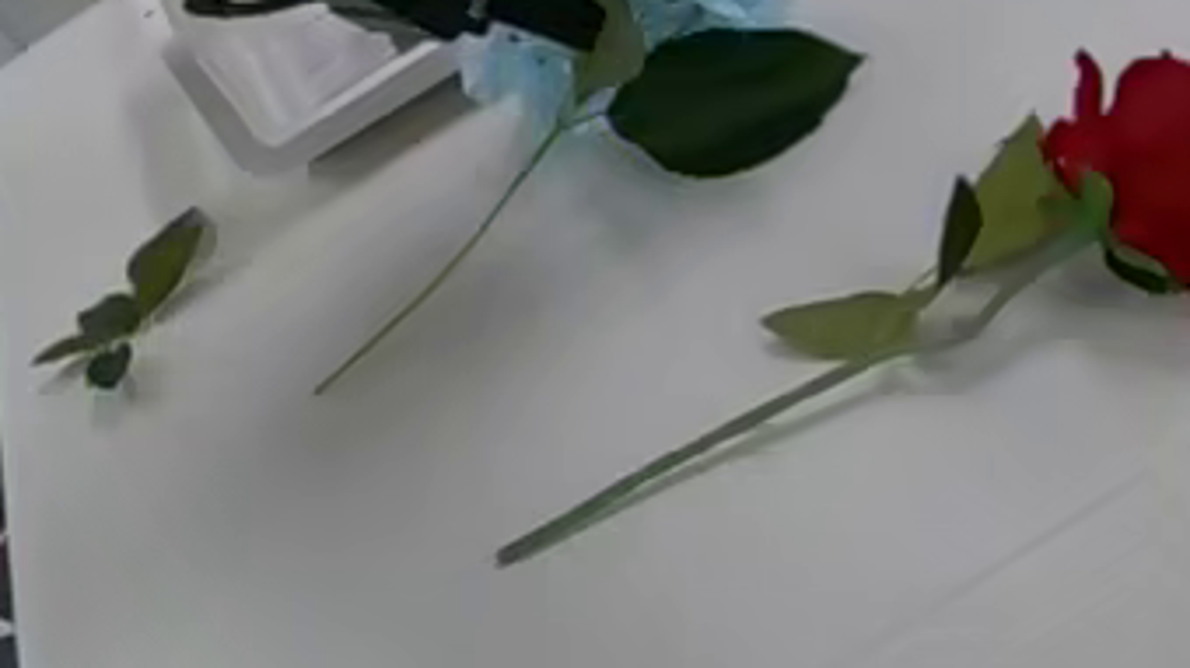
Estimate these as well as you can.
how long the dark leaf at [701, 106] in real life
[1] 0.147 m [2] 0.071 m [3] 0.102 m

3

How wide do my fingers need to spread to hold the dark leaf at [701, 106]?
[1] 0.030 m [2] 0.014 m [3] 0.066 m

3

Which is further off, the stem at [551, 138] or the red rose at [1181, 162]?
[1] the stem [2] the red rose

1

